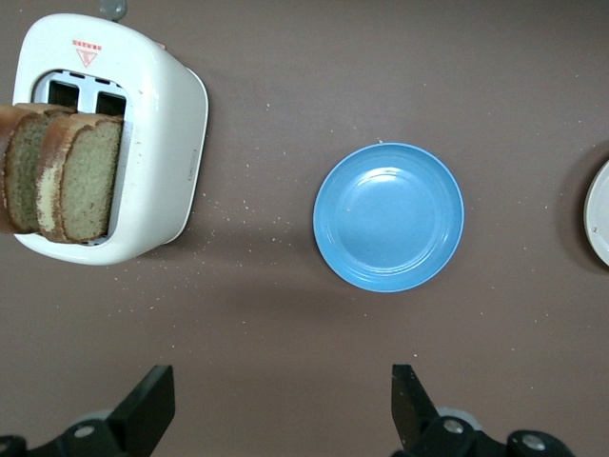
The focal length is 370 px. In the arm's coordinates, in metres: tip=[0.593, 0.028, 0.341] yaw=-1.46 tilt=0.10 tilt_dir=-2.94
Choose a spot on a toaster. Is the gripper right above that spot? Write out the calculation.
Toaster: pixel (156, 114)
Going straight down, the gripper lands at: (297, 229)
Error right in the picture ~ -0.120 m
Error up in the picture ~ 0.136 m
Picture right, in the arm's axes = (cos(yaw), sin(yaw)) = (cos(-1.46), sin(-1.46)) = (0.111, -0.994)
Picture up, in the arm's axes = (-sin(yaw), cos(yaw)) = (0.994, 0.111)
Move = error right * picture right + error up * picture up = -0.120 * (0.111, -0.994) + 0.136 * (0.994, 0.111) = (0.122, 0.134) m
Target = tip + move = (0.593, 0.028) + (0.122, 0.134) = (0.715, 0.162) m
Length of the move = sqrt(0.122**2 + 0.134**2) = 0.181 m
Lined up (within 0.02 m)? 0.181 >= 0.02, so no
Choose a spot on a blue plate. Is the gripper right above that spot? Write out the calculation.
Blue plate: pixel (388, 216)
Going straight down, the gripper lands at: (297, 229)
Error right in the picture ~ 0.124 m
Error up in the picture ~ 0.016 m
Picture right, in the arm's axes = (cos(yaw), sin(yaw)) = (cos(-1.46), sin(-1.46)) = (0.111, -0.994)
Picture up, in the arm's axes = (-sin(yaw), cos(yaw)) = (0.994, 0.111)
Move = error right * picture right + error up * picture up = 0.124 * (0.111, -0.994) + 0.016 * (0.994, 0.111) = (0.030, -0.121) m
Target = tip + move = (0.593, 0.028) + (0.030, -0.121) = (0.623, -0.093) m
Length of the move = sqrt(0.030**2 + (-0.121)**2) = 0.125 m
Lined up (within 0.02 m)? 0.125 >= 0.02, so no
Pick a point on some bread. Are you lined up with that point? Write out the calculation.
Bread: pixel (67, 172)
Going straight down, the gripper lands at: (297, 229)
Error right in the picture ~ -0.162 m
Error up in the picture ~ 0.088 m
Picture right, in the arm's axes = (cos(yaw), sin(yaw)) = (cos(-1.46), sin(-1.46)) = (0.111, -0.994)
Picture up, in the arm's axes = (-sin(yaw), cos(yaw)) = (0.994, 0.111)
Move = error right * picture right + error up * picture up = -0.162 * (0.111, -0.994) + 0.088 * (0.994, 0.111) = (0.069, 0.171) m
Target = tip + move = (0.593, 0.028) + (0.069, 0.171) = (0.662, 0.199) m
Length of the move = sqrt(0.069**2 + 0.171**2) = 0.184 m
Lined up (within 0.02 m)? 0.184 >= 0.02, so no
